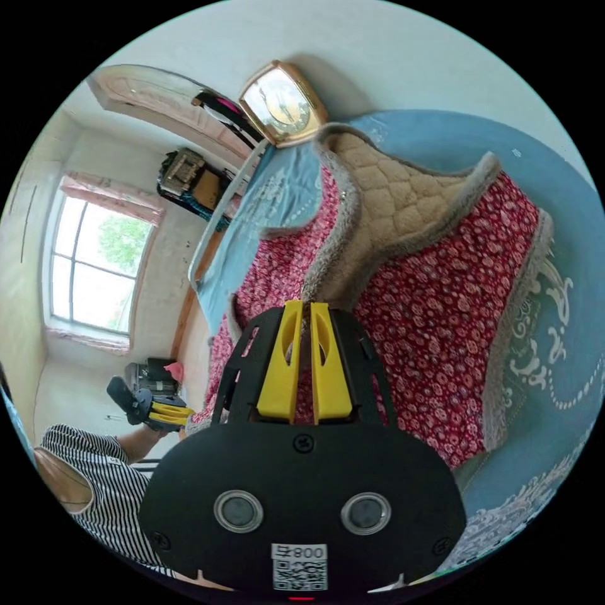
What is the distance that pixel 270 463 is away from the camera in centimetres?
3.9

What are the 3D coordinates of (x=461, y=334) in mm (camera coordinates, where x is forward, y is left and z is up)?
(169, -199, -34)

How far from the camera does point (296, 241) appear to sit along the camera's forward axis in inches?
16.34

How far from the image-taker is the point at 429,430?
0.516 ft

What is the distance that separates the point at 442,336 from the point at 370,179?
32.2 centimetres

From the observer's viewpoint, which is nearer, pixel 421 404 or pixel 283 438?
pixel 283 438

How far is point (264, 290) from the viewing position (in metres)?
0.453

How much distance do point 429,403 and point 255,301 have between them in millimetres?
430

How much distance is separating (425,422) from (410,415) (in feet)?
0.077

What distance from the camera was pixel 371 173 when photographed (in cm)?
29.0

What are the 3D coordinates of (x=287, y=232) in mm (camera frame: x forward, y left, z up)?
(434, 47, 196)

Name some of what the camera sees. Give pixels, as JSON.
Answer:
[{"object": "vest", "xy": [441, 302]}]

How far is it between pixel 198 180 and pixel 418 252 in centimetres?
299.2

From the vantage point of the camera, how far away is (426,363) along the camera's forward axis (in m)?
0.193

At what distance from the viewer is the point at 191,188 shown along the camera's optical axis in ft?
6.218

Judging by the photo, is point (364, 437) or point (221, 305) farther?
point (221, 305)

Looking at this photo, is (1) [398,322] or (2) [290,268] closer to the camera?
(1) [398,322]

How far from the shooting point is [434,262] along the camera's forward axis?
21.4 centimetres
